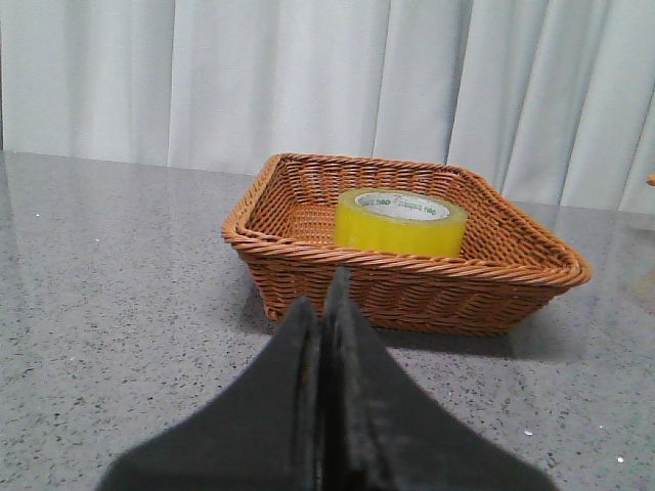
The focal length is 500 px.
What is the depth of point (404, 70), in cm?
73.6
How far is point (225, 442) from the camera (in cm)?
6.2
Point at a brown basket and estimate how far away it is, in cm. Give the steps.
Location: (410, 293)
Opposite edges: (222, 231), (584, 259)
Apparent span = √((584 − 222)² + (259 − 231)²) = 363 px
Actual span ≈ 23.9 cm
Depth = focal length × actual span / apparent span = 500 × 23.9 / 363 = 32.9 cm
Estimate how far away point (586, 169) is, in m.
0.783
